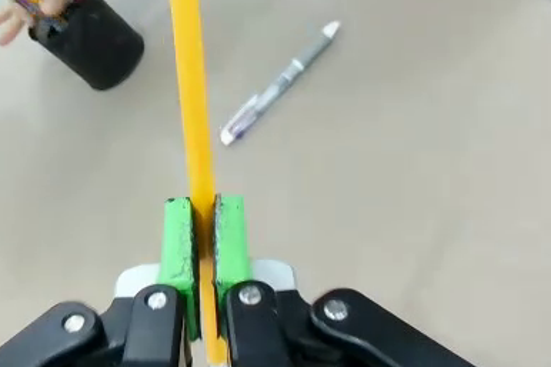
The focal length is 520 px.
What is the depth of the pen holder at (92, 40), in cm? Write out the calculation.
Real size ≈ 7.2 cm
Edges: (65, 64), (116, 14)
Apparent size = √((116 - 65)² + (64 - 14)²) = 71 px
Distance from the camera = focal length × real size / apparent size = 520 × 7.2 / 71 = 52.7 cm
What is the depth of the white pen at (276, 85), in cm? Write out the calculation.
Real size ≈ 14.2 cm
Edges: (222, 141), (338, 22)
Apparent size = √((338 - 222)² + (141 - 22)²) = 166 px
Distance from the camera = focal length × real size / apparent size = 520 × 14.2 / 166 = 44.5 cm
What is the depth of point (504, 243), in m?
0.288
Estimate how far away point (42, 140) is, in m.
0.568
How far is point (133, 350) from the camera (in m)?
0.086
